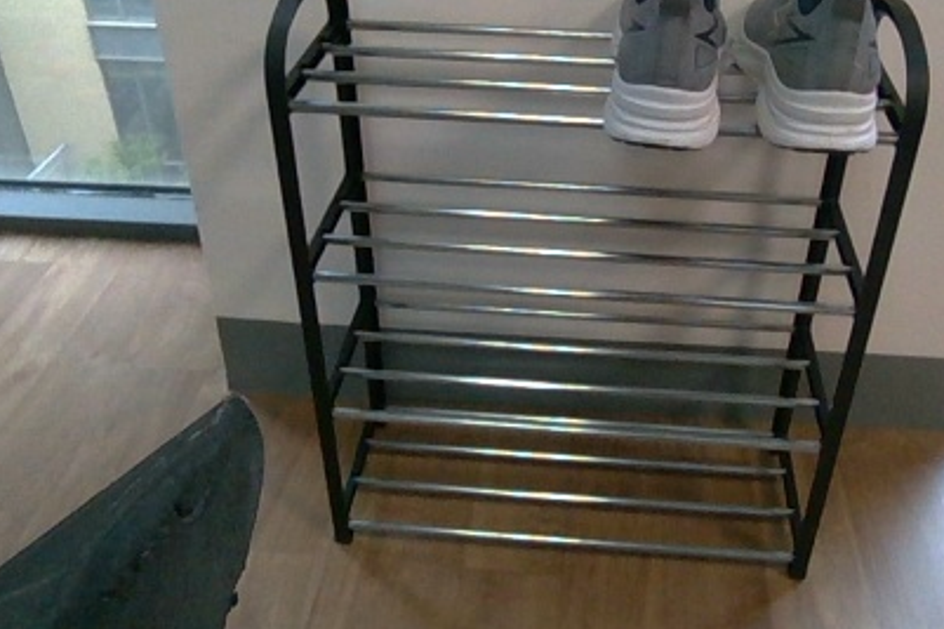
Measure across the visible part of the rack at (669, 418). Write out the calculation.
True size ≈ 51.3 cm
Edges: (293, 262), (881, 289)
Size in pixels = √((881 - 293)² + (289 - 262)²) = 589 px
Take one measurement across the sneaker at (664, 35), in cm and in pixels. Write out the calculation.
True size ≈ 7.7 cm
Edges: (616, 30), (723, 42)
Size in pixels = √((723 - 616)² + (42 - 30)²) = 108 px
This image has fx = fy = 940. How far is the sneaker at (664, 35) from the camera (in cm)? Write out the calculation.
Distance from the camera = focal length · true size / size in pixels = 940 · 7.7 / 108 = 67.0 cm
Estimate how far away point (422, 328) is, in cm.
106.6
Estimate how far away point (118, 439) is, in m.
1.144
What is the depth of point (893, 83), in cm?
79.5
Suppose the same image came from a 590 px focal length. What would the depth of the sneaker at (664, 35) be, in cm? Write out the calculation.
Distance from the camera = focal length · true size / size in pixels = 590 · 7.7 / 108 = 42.1 cm
